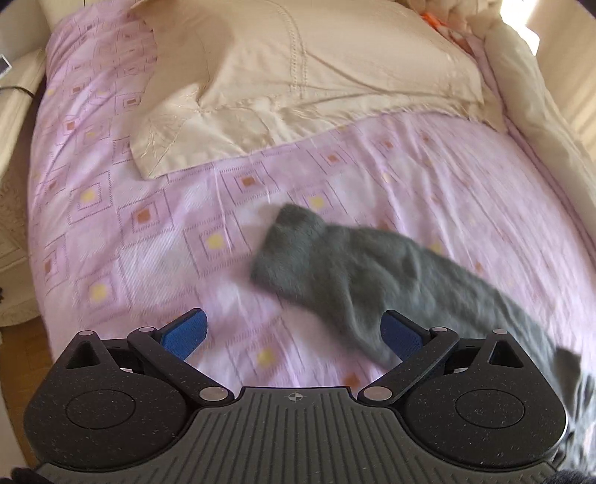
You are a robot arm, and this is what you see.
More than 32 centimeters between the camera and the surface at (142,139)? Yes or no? no
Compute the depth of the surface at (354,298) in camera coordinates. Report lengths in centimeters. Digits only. 17.8
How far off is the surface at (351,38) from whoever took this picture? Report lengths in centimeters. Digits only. 26.4
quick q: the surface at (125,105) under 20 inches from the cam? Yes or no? yes
